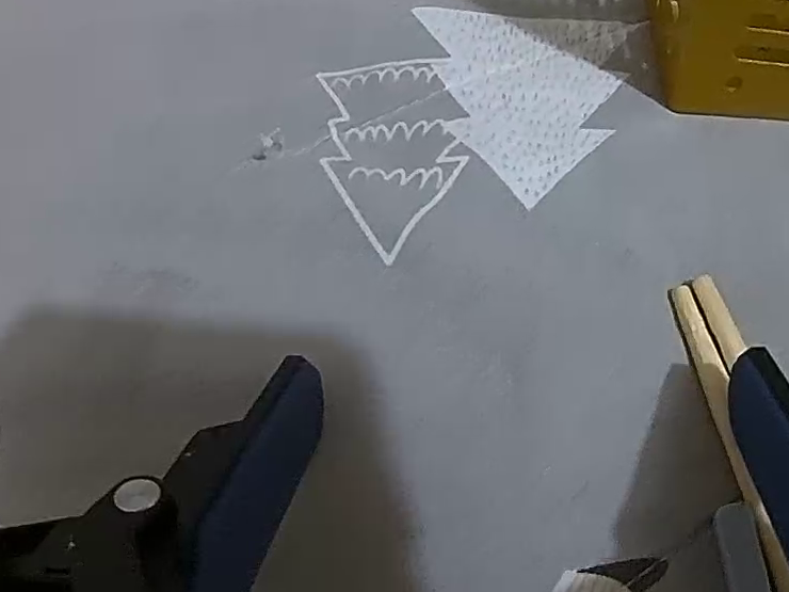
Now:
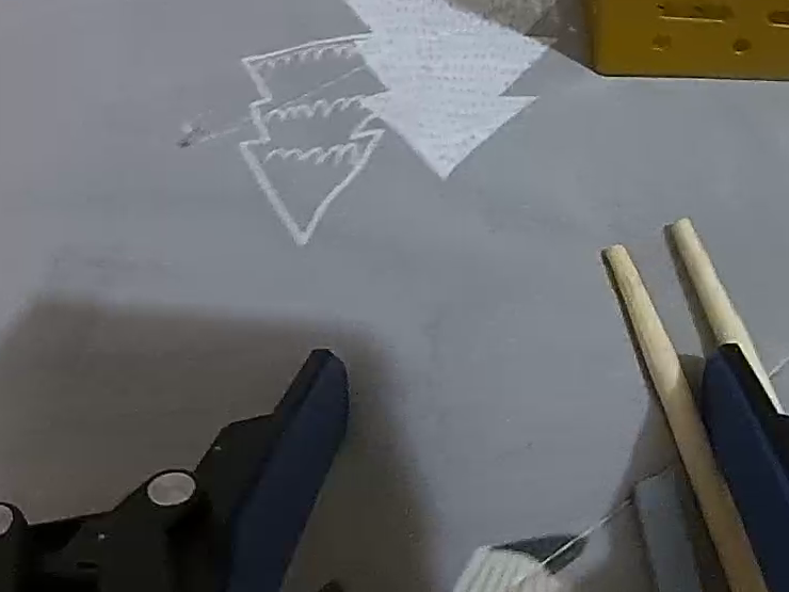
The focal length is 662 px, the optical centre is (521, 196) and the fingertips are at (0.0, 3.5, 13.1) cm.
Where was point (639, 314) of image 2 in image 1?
[701, 350]
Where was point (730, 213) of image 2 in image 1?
out of view
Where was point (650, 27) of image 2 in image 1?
[726, 68]
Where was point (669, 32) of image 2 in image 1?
[741, 74]
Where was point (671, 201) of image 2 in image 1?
[732, 243]
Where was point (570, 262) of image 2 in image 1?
[639, 298]
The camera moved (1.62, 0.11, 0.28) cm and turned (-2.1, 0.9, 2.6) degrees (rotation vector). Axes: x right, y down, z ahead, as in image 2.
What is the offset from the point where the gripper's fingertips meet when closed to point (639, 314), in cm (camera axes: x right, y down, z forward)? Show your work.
Match in image 1: (701, 350)
Lens distortion: too large to triangulate
Depth by eye ≈ 12.7 cm
Right of the camera = (x − centre x) × depth / focal length = (639 − 521) × 12.7 / 662 = 2.3 cm
Down from the camera = (y − centre y) × depth / focal length = (314 − 196) × 12.7 / 662 = 2.3 cm
Offset = (right, down, depth) − fingertips = (2.3, 2.3, 12.7) − (0.0, 3.5, 13.1) = (2.3, -1.2, -0.4) cm
Between the fingers? maybe
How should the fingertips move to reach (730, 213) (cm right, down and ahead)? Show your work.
Match in image 1: out of view, so can't triangulate
Depth by eye ≈ 14.5 cm
Right of the camera ≈ 4.8 cm
Down from the camera ≈ 0.4 cm
Offset = (right, down, depth) − fingertips = (4.8, 0.4, 14.5) − (0.0, 3.5, 13.1) = (4.8, -3.1, 1.4) cm
Between the fingers? no
